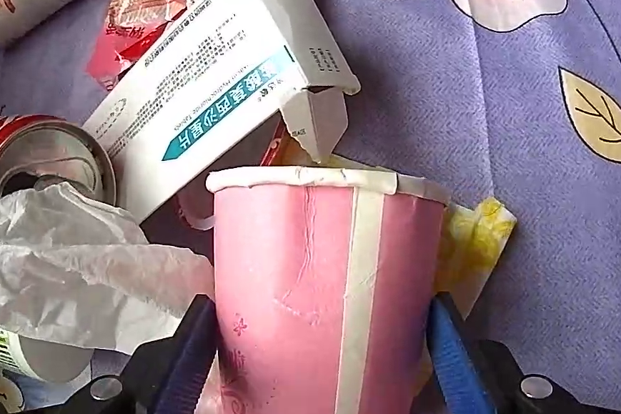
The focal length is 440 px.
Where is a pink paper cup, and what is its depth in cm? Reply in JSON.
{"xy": [323, 257], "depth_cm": 9.6}
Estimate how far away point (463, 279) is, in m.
0.150
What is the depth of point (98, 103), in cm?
20.9
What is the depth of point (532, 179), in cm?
16.1
